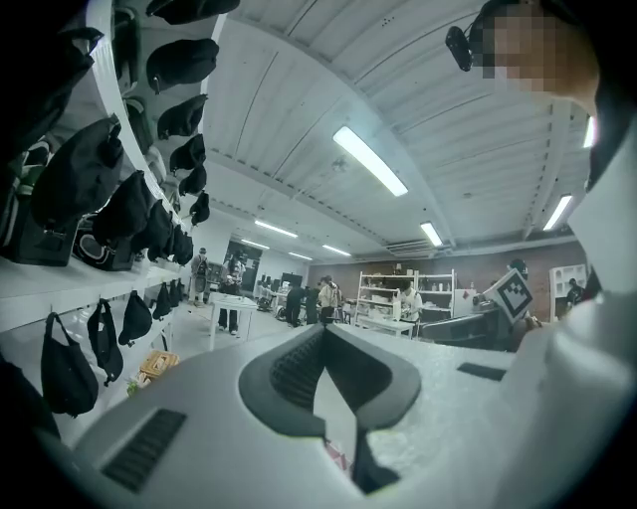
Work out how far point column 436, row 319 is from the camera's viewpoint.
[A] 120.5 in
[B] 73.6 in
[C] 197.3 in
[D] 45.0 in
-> [A]
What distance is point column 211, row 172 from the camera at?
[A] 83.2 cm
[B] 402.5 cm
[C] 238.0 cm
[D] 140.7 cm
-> [C]
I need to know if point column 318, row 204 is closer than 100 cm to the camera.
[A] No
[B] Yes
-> [A]
